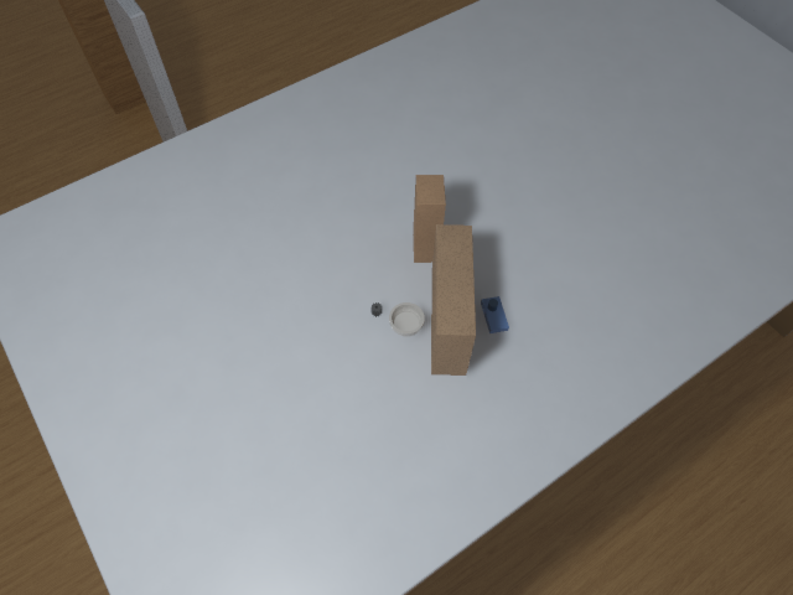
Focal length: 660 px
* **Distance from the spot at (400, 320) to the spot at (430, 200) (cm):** 22.9
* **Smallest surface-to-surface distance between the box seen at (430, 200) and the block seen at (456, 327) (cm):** 2.3
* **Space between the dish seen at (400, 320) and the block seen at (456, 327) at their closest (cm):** 1.4
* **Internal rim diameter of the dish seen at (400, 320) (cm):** 5.5
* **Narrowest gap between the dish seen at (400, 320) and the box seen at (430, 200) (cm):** 10.5
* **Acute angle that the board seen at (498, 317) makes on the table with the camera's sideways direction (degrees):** 79
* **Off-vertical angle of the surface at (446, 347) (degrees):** 0
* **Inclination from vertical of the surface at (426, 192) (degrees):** 90
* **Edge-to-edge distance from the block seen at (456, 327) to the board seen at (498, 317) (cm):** 3.0
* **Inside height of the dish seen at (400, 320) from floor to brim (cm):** 2.0
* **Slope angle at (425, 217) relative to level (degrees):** 90
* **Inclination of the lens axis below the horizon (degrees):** 59
